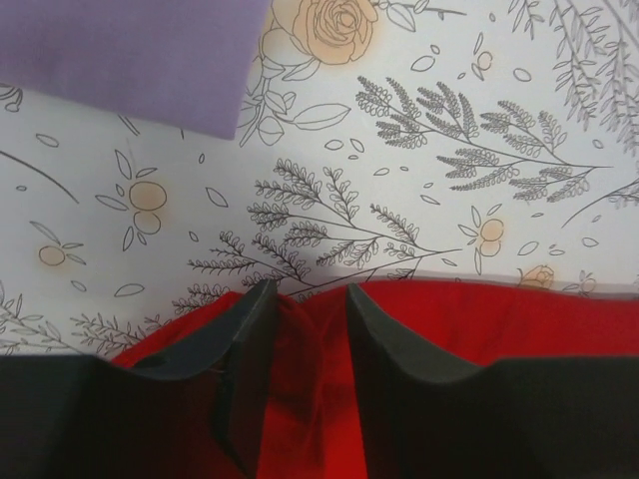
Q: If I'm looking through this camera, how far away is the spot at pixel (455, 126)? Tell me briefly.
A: 14.7 centimetres or so.
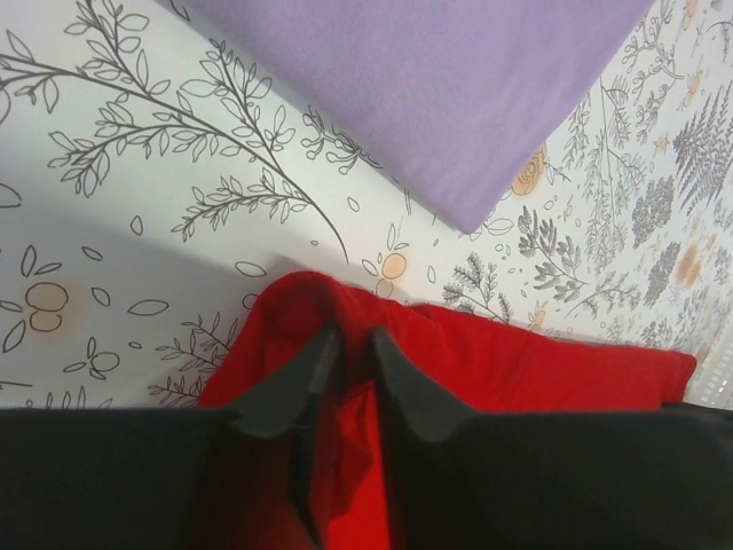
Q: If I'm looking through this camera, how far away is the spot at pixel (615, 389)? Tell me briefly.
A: 37.7 centimetres or so.
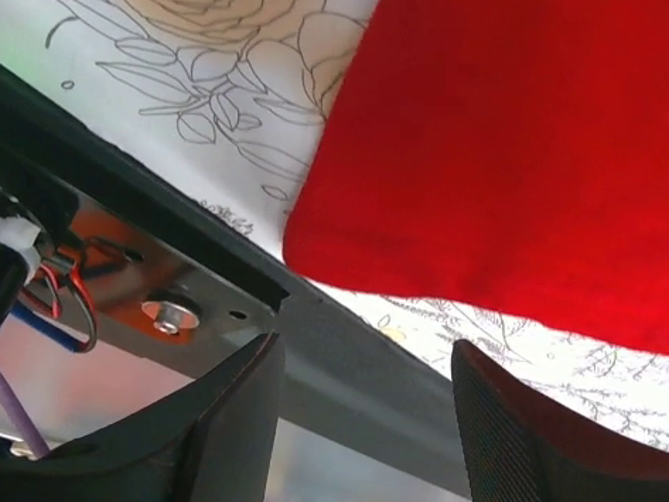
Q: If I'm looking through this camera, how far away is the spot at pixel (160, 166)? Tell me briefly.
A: 13.4 centimetres or so.
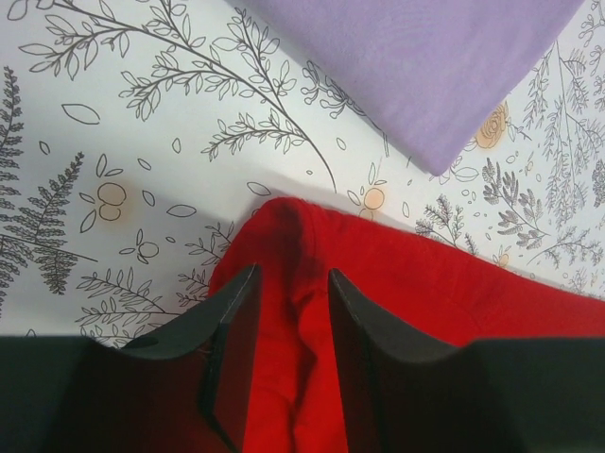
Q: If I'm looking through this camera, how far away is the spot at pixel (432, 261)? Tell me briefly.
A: 20.4 centimetres or so.
